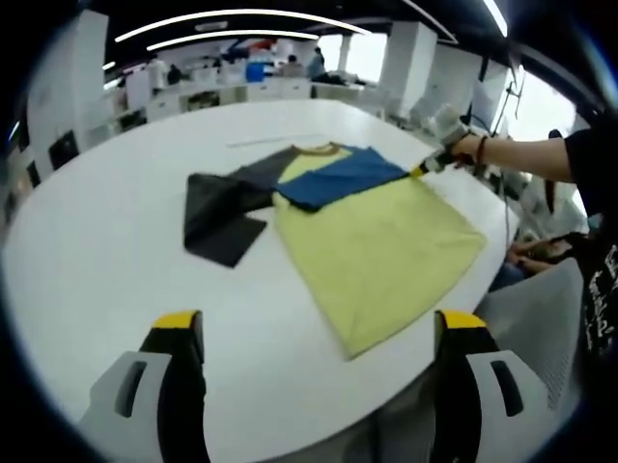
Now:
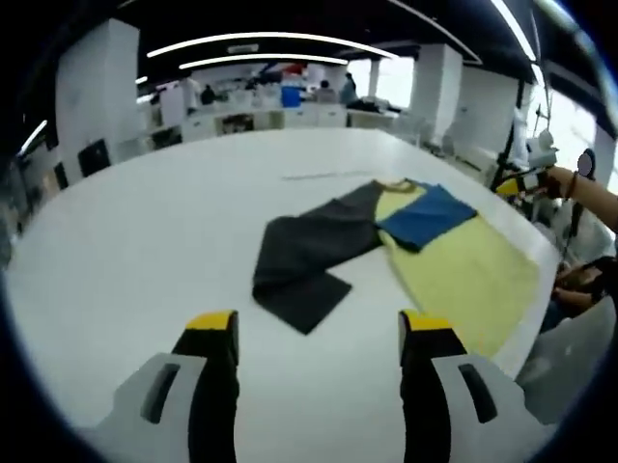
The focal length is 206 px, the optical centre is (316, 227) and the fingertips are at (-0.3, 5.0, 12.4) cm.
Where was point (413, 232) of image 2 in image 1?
[313, 193]
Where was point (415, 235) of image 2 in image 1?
[314, 196]
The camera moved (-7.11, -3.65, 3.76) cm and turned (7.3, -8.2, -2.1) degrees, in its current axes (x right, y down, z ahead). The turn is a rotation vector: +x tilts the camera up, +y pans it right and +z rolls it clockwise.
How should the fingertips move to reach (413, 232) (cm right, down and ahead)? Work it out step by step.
Same point in image 1: (313, 193)
Lens distortion: too large to triangulate
Depth ≈ 32.9 cm
Right of the camera ≈ 16.8 cm
Down from the camera ≈ 1.0 cm
Offset = (right, down, depth) - fingertips = (16.8, 1.0, 32.9) - (-0.3, 5.0, 12.4) = (17.1, -4.0, 20.5) cm
Would the fingertips close on that exact spot? no
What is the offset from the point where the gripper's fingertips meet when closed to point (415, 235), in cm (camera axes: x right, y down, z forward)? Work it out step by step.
Same point in image 1: (314, 196)
Lens distortion: too large to triangulate
Depth ≈ 32.4 cm
Right of the camera ≈ 16.9 cm
Down from the camera ≈ 1.5 cm
Offset = (right, down, depth) - fingertips = (16.9, 1.5, 32.4) - (-0.3, 5.0, 12.4) = (17.2, -3.5, 20.0) cm
Would the fingertips close on that exact spot? no
